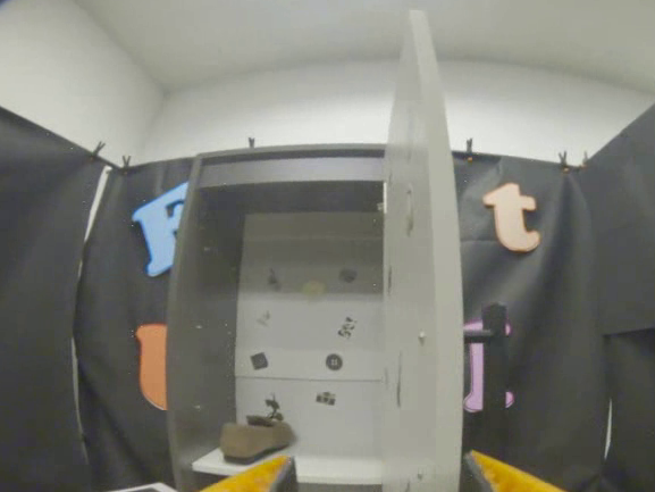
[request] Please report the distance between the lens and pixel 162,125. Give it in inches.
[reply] About 47.6 in.
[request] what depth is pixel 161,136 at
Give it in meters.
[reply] The depth is 1.180 m.
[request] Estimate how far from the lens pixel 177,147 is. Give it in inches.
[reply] 45.0 in, roughly.
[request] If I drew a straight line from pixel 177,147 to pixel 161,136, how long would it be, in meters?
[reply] Approximately 0.121 m.
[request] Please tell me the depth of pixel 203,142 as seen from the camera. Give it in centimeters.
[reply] The camera is 112.8 cm from pixel 203,142.
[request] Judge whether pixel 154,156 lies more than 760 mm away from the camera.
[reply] Yes.
